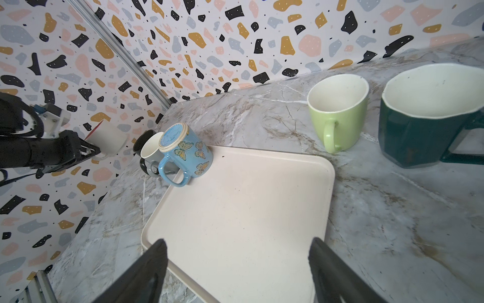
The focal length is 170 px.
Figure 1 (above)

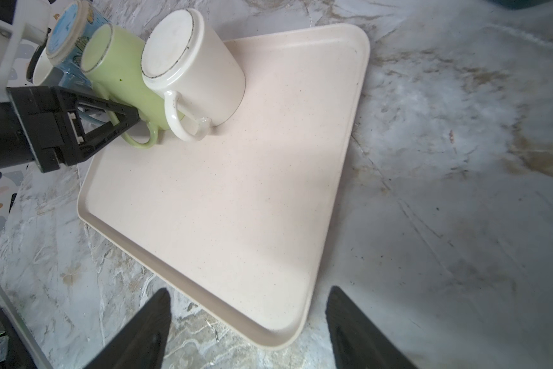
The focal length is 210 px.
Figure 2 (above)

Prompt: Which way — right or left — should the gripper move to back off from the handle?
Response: right

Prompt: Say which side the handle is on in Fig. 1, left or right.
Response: right

